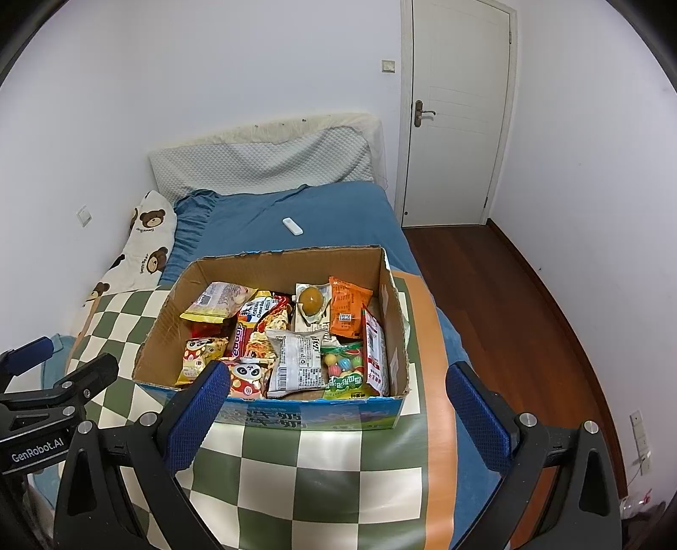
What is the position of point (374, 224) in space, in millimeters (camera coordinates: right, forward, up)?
(172, 1258, 243)

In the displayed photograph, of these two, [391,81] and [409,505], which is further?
[391,81]

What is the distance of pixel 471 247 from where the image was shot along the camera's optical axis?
6.094 ft

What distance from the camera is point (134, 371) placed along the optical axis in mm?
247

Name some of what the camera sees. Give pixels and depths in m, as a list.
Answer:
- candy bag [345,373]: 0.323 m
- white remote [292,226]: 1.284 m
- blue-sheeted bed [331,220]: 1.303 m
- white door [458,113]: 1.419 m
- orange packet [348,309]: 0.396 m
- bear-print pillow [143,236]: 1.109 m

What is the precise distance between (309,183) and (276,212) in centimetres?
35.1

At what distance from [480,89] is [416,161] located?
756mm

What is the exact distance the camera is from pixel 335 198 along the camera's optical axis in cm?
146.5

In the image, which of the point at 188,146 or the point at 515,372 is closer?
the point at 515,372

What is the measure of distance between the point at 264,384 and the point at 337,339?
0.435 feet

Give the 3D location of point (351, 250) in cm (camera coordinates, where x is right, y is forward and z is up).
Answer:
(2.1, 40.9, 3.9)

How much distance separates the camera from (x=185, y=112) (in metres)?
1.21

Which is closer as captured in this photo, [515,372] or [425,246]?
[515,372]

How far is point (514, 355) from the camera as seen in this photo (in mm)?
1166

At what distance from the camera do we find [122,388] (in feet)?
1.08

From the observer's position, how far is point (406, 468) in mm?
253

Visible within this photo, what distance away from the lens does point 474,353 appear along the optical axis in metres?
1.20

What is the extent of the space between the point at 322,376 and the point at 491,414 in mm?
291
